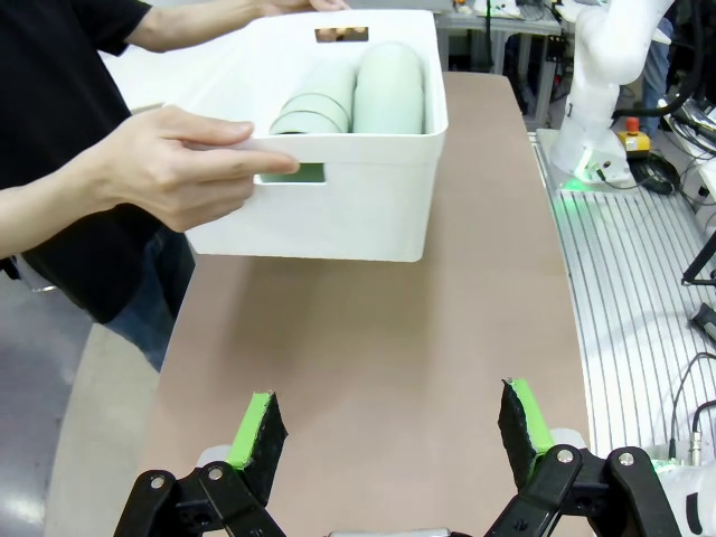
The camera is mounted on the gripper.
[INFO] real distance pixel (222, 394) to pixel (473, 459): 13in
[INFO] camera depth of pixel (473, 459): 17in
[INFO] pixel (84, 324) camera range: 67in
